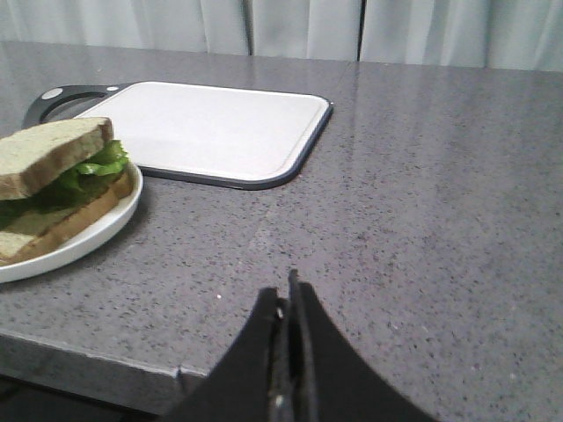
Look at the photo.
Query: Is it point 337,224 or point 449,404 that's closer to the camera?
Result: Looks like point 449,404.
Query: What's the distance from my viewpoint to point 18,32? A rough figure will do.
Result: Estimated at 91 centimetres.
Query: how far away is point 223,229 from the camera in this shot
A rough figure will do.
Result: It's about 36 centimetres away.
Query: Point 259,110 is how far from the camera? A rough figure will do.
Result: Roughly 56 centimetres.
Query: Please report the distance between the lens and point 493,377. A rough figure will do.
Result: Somewhere near 24 centimetres.
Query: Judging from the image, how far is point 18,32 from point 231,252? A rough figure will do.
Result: Estimated: 86 centimetres.
